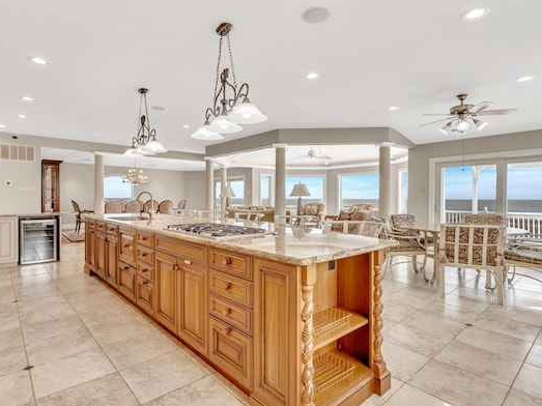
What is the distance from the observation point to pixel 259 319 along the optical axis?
61.8 inches

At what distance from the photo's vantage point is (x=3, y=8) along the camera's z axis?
209 centimetres

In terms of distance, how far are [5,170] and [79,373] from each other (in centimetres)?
605

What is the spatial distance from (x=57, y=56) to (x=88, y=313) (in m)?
2.48

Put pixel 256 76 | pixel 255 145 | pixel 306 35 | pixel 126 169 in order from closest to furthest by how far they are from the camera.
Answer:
1. pixel 306 35
2. pixel 256 76
3. pixel 255 145
4. pixel 126 169

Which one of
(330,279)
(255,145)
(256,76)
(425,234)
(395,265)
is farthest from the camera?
(255,145)

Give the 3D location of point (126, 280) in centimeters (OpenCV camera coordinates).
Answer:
(-148, 79, 309)

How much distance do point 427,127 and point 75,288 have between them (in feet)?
20.4

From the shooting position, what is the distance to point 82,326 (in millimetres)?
2626

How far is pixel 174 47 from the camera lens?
2691 mm

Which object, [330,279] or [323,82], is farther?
[323,82]

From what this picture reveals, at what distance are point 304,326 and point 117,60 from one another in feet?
9.79

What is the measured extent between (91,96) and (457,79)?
14.8 feet

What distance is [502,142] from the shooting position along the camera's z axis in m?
6.13

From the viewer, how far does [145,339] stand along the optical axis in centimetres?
241

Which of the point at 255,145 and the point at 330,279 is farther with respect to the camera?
the point at 255,145

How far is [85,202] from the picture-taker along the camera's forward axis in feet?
36.5

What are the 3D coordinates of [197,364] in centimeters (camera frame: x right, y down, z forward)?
(-51, 110, 207)

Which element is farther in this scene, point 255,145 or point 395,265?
point 255,145

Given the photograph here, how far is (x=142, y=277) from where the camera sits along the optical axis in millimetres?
2758

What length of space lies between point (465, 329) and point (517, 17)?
8.15 ft

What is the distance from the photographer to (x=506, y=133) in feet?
19.8

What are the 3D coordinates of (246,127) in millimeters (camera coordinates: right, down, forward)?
(-489, -1449, 5889)
